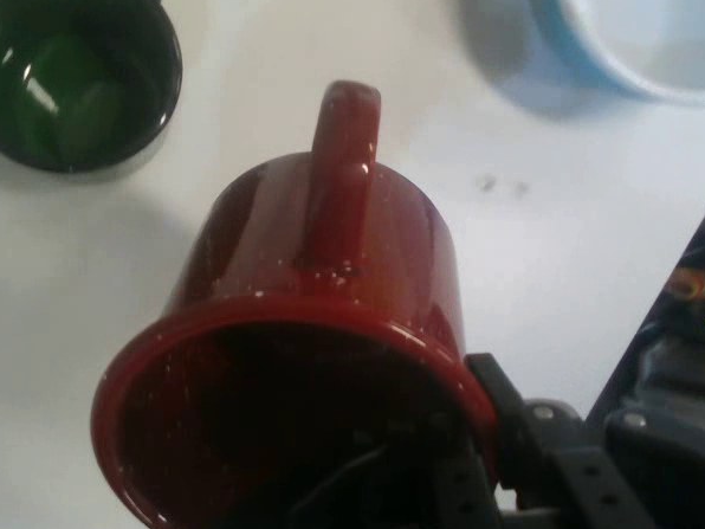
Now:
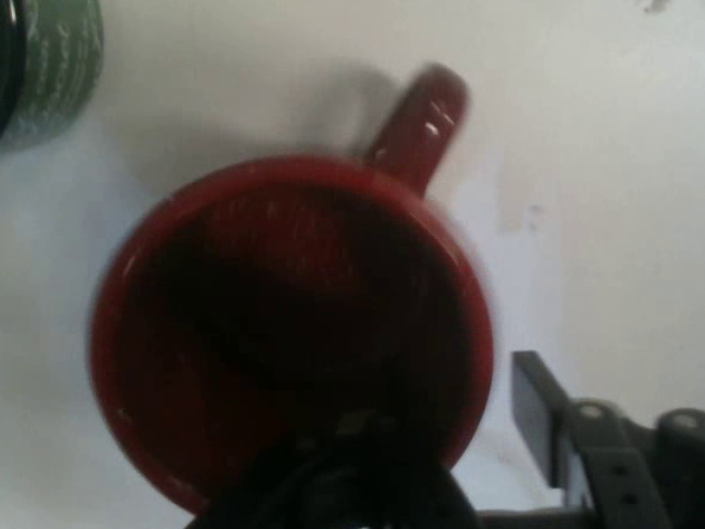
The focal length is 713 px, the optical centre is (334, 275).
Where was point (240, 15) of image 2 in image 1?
[256, 132]
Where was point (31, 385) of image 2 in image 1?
[30, 352]
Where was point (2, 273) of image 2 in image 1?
[39, 262]
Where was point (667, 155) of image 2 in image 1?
[488, 271]
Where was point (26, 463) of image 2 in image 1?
[2, 418]
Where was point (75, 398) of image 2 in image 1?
[62, 368]
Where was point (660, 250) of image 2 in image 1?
[481, 329]
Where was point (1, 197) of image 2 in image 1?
[59, 207]
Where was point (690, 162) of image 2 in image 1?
[500, 278]
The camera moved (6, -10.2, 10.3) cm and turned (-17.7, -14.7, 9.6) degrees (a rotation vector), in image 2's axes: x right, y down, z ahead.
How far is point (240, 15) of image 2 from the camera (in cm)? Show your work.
Same point in image 1: (256, 132)
Lens distortion: small
Without the rotation = (256, 132) rotated by (17.7, 14.7, -9.6) degrees = (396, -120)
Shift in x = 396 − 240 = 156 px
Pixels from centre = 396 − 334 = 62 px
Depth = (focal length × move right − pixels from centre × move ahead) ÷ shift = (713 × 6 − 62 × 10.3) ÷ 156 = (4278 − 638.6) ÷ 156 = 3639.4 ÷ 156 = 23.3 cm
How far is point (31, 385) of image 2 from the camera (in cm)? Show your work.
Same point in image 1: (30, 352)
Lens distortion: small
Without the rotation = (30, 352) rotated by (17.7, 14.7, -9.6) degrees = (226, 164)
Shift in y = 164 − 385 = -221 px
Pixels from centre = 164 − 275 = -111 px
Depth = (focal length × move down − pixels from centre × move ahead) ÷ shift = (713 × (-10.2) − (-111) × 10.3) ÷ (-221) = (-7272.6 − (-1143.3)) ÷ (-221) = -6129.3 ÷ (-221) = 27.7 cm
